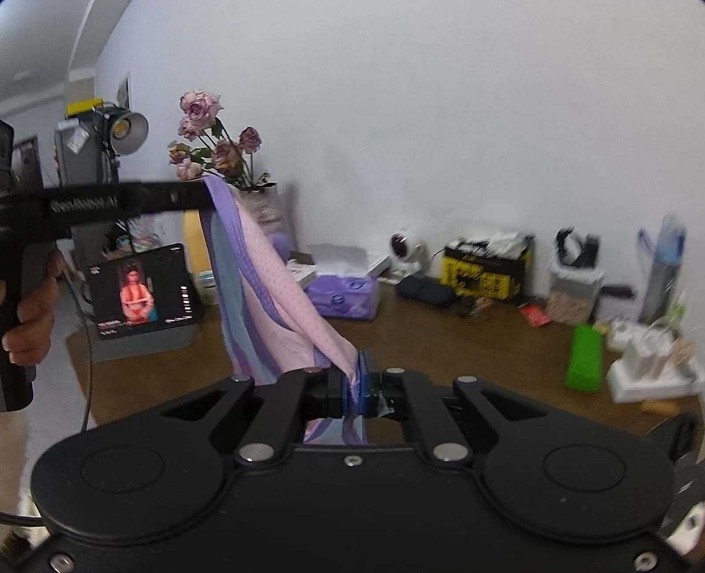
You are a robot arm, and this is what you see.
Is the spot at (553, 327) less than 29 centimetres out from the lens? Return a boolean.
False
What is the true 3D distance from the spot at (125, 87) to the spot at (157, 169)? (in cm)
85.4
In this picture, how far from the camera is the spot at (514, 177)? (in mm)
625
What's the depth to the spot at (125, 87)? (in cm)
165.5
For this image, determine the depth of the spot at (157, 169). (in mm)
1658
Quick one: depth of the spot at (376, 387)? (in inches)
3.9
